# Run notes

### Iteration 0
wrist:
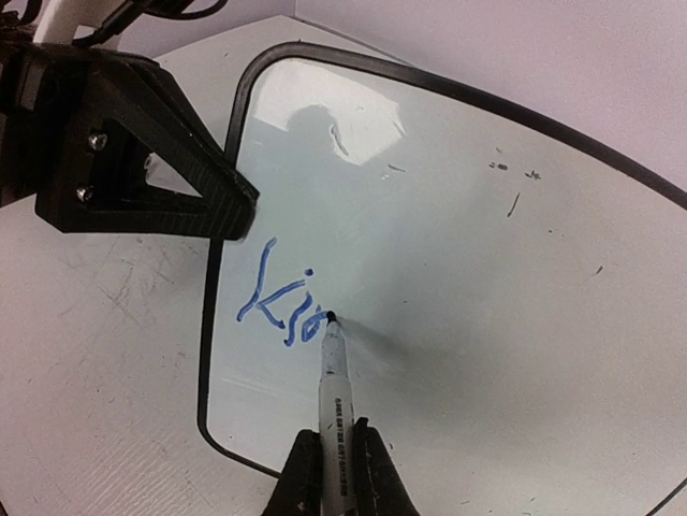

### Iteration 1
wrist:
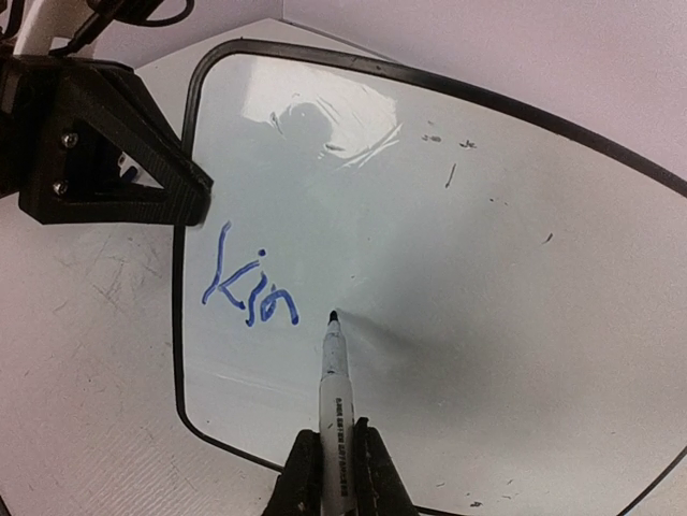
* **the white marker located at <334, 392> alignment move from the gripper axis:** Left: 0.003 metres, up: 0.012 metres.
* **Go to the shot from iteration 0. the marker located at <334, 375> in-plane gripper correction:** Left: 0.003 metres, up: 0.012 metres.

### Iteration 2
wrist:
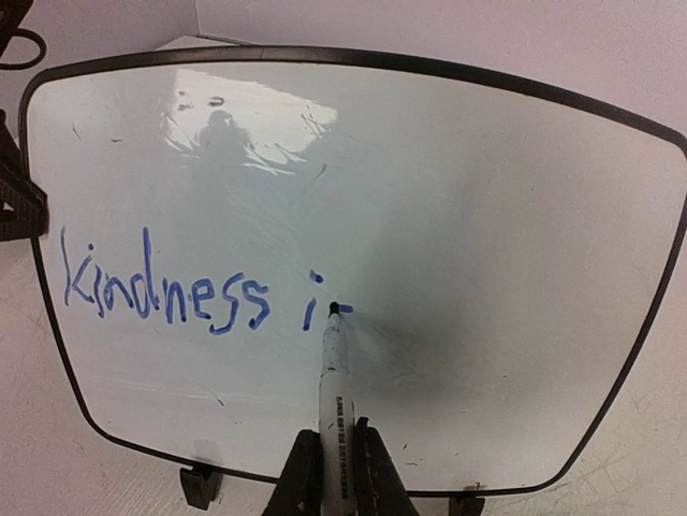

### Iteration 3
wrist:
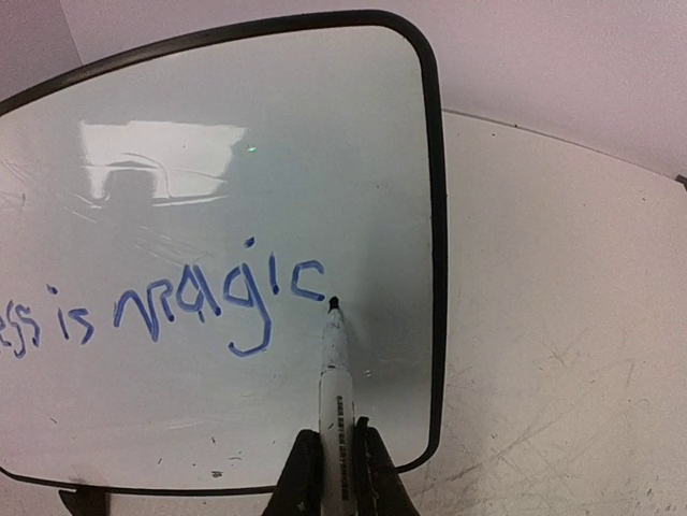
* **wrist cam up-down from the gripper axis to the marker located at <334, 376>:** Up: 0.012 metres.
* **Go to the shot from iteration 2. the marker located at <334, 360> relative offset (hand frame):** Left: 0.003 metres, up: 0.012 metres, forward: 0.023 metres.
